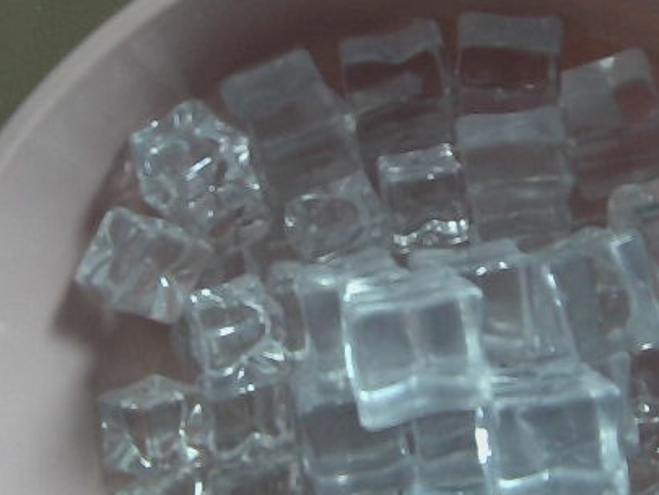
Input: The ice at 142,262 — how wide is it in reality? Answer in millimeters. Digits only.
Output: 23
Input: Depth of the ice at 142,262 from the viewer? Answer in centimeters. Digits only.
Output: 15.8
